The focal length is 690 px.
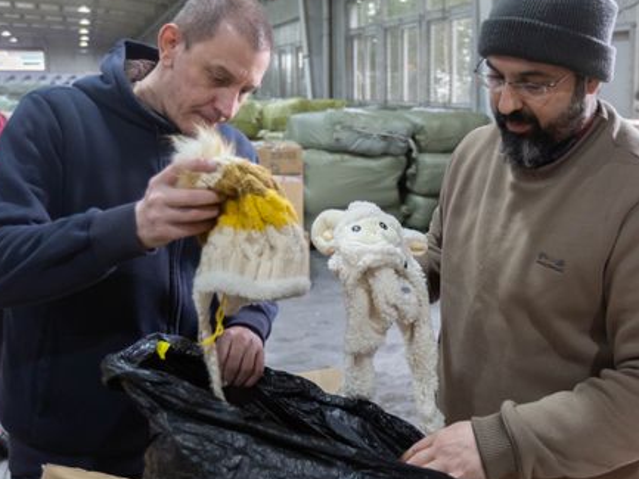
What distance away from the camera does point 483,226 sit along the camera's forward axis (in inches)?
48.6

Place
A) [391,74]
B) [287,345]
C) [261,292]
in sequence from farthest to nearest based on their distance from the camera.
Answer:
[391,74], [287,345], [261,292]

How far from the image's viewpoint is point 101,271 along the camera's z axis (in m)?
1.03

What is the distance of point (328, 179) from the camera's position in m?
5.55

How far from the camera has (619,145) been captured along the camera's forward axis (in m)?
1.10

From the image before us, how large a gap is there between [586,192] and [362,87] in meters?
10.9

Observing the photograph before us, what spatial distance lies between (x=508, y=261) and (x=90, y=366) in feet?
2.45

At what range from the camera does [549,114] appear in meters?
1.13

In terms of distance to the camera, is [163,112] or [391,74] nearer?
[163,112]

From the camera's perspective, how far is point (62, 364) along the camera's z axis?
4.00ft

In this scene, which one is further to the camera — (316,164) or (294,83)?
(294,83)

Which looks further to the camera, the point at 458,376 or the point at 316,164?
the point at 316,164

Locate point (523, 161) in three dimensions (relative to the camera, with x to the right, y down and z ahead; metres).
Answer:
(0.35, -0.13, 1.17)

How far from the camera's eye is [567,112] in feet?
3.67

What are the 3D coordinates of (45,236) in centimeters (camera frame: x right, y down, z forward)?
(-40, 0, 104)

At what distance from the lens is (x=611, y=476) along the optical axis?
1.09m

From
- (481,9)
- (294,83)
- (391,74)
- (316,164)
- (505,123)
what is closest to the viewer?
(505,123)

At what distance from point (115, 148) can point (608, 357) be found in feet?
3.00

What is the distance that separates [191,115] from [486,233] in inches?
22.7

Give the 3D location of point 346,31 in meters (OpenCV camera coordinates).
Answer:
(0.46, -3.54, 11.81)

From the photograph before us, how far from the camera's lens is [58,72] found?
3025 cm

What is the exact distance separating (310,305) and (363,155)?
158 centimetres
